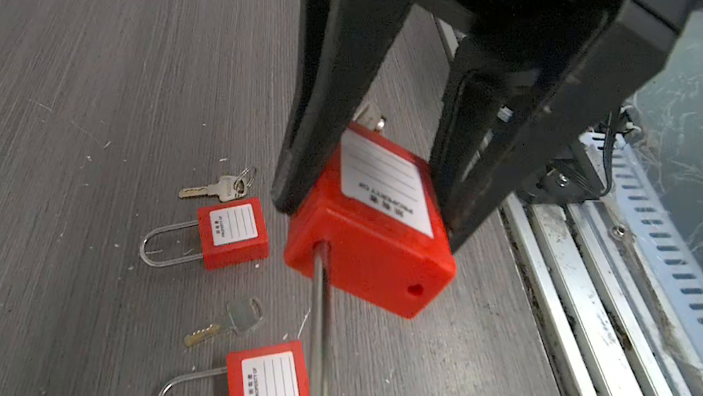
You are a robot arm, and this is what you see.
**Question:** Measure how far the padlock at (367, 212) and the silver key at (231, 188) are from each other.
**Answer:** Straight line: 27.1cm.

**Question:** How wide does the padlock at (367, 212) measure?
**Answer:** The padlock at (367, 212): about 3.9cm.

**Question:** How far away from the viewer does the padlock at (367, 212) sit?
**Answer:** 11.4cm, roughly.

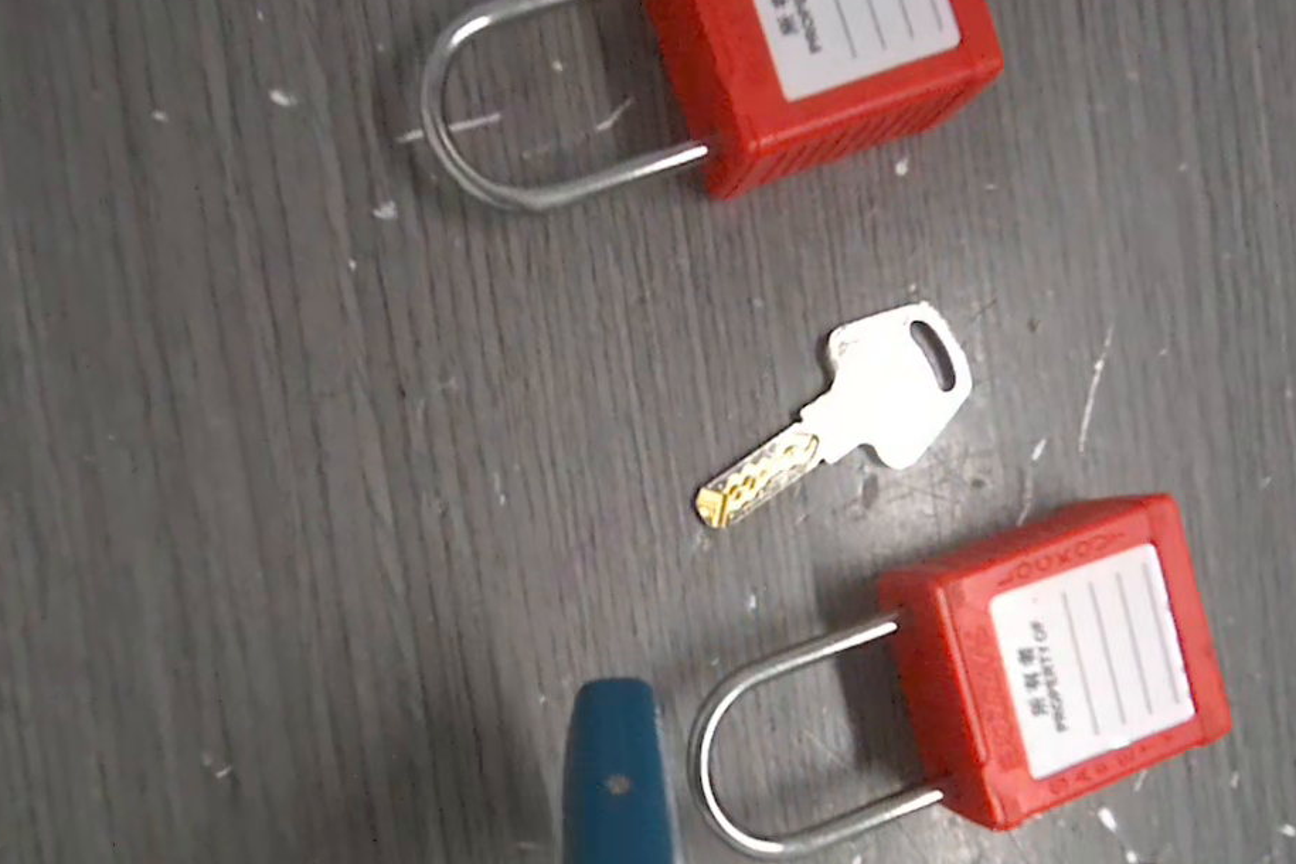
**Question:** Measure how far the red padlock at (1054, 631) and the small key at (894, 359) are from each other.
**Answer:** Straight line: 4.9cm.

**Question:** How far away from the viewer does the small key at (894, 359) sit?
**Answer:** 16.2cm, roughly.

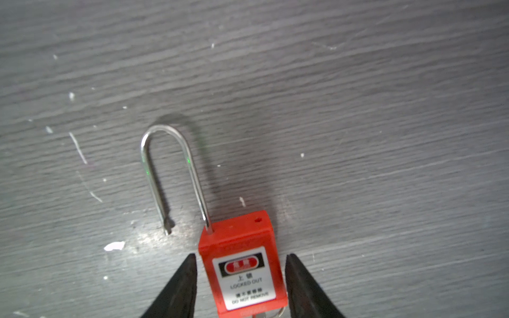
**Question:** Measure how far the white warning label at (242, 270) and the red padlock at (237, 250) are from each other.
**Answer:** Straight line: 1.1cm.

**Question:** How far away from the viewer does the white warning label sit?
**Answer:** 9.0cm, roughly.

